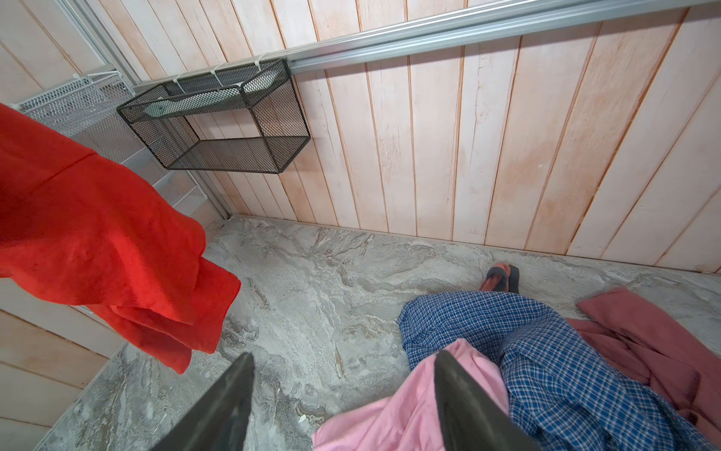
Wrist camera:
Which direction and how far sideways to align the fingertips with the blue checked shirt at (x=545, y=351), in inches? right by 8.3 in
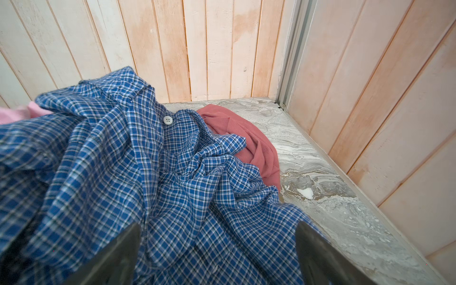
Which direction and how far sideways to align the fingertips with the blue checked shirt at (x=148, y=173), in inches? left by 2.2 in
